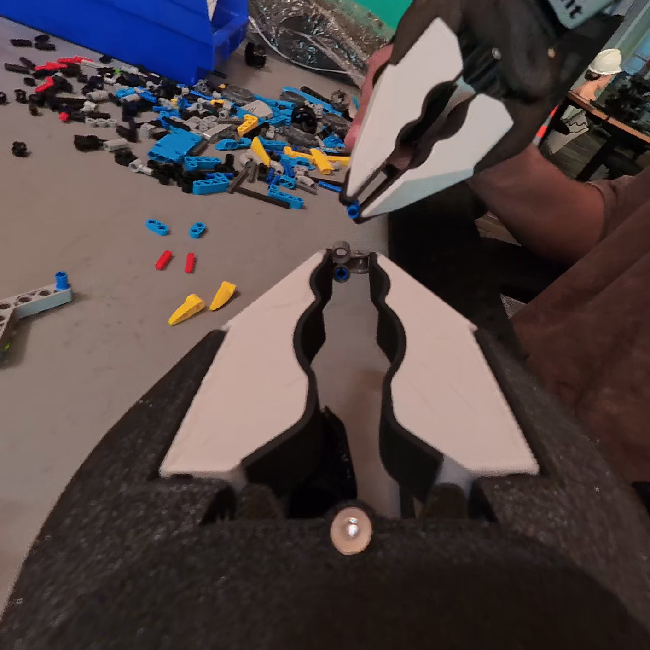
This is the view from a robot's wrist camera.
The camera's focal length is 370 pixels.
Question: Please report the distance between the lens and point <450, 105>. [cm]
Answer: 19 cm

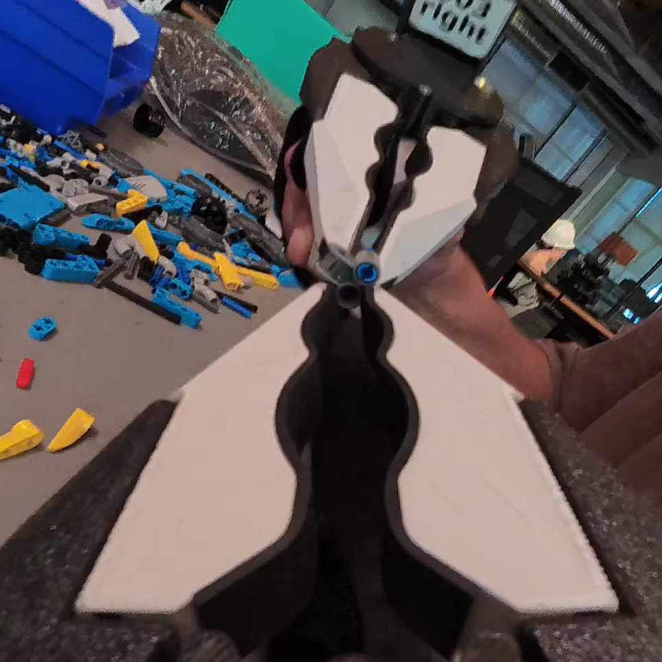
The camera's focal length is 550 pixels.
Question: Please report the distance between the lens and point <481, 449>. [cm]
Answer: 8 cm

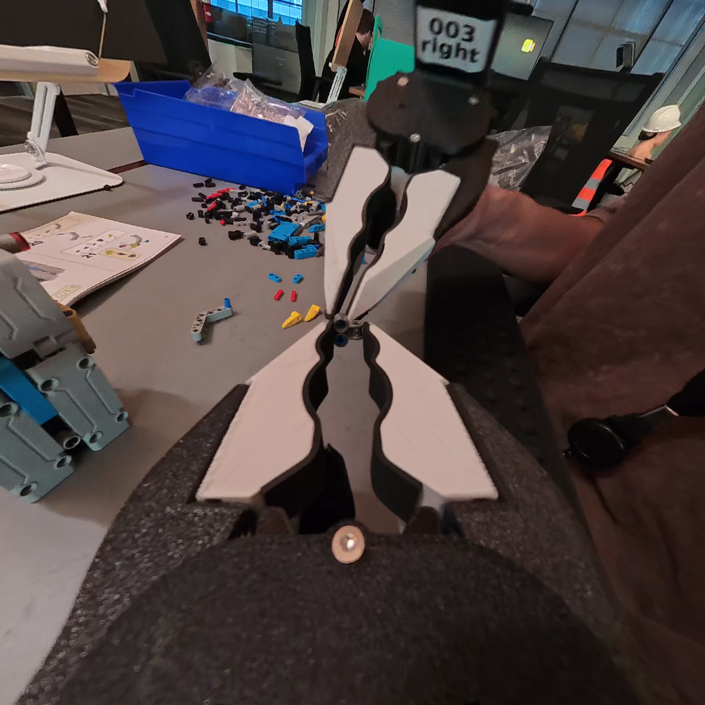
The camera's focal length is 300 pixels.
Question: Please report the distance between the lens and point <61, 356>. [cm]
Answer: 13 cm

